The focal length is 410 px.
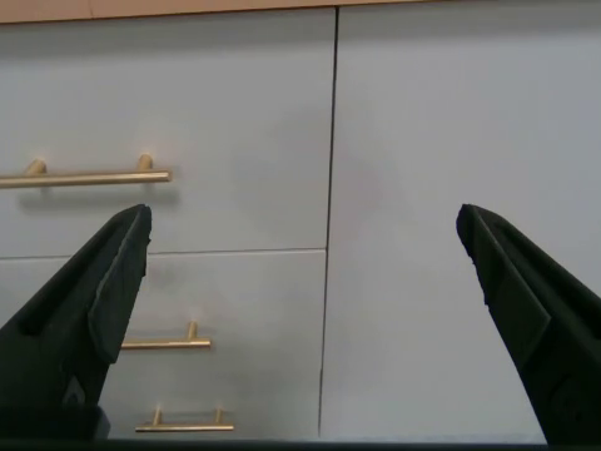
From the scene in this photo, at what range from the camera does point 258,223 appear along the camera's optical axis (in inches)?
15.28

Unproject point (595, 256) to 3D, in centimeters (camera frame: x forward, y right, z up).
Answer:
(44.7, 31.0, -3.2)

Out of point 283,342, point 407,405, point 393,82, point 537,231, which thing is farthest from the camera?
point 407,405

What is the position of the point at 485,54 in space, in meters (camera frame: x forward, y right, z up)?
(0.293, 0.129, 0.120)

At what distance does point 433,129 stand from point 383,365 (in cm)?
37.4

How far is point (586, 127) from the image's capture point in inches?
13.18

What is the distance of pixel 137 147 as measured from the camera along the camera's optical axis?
332 millimetres

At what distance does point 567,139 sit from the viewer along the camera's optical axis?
34.1cm

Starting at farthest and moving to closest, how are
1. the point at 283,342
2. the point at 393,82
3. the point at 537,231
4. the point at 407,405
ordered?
the point at 407,405, the point at 283,342, the point at 537,231, the point at 393,82

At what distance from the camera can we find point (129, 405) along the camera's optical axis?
64.5cm

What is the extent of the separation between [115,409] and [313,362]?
0.352 metres

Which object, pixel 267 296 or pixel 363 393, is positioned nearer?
pixel 267 296

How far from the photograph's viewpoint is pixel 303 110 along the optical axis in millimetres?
313

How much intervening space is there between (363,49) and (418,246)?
21.0 cm

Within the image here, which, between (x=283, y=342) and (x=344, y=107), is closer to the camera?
(x=344, y=107)

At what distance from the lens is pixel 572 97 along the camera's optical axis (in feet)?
1.040

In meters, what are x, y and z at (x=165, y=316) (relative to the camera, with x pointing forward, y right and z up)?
(0.478, -0.161, -0.108)

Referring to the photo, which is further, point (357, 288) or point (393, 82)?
point (357, 288)

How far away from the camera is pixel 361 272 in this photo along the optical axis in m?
0.443

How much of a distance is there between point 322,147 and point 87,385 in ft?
0.901

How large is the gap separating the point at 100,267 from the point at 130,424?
73.5 cm

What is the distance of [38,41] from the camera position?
0.270m

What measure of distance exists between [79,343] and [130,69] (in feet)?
0.847
